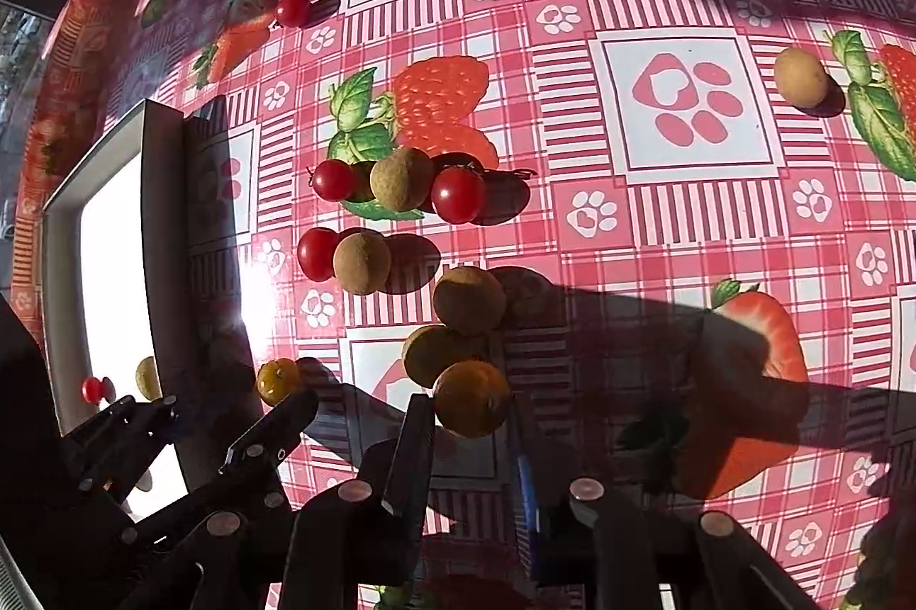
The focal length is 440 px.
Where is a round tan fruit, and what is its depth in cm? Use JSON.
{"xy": [361, 263], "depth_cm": 16.7}
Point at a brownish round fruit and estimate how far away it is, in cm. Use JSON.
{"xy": [405, 173], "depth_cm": 16.0}
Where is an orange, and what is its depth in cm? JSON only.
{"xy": [471, 391], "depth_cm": 11.3}
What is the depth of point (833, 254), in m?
0.13
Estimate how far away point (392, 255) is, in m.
0.19
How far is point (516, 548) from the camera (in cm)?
16.8
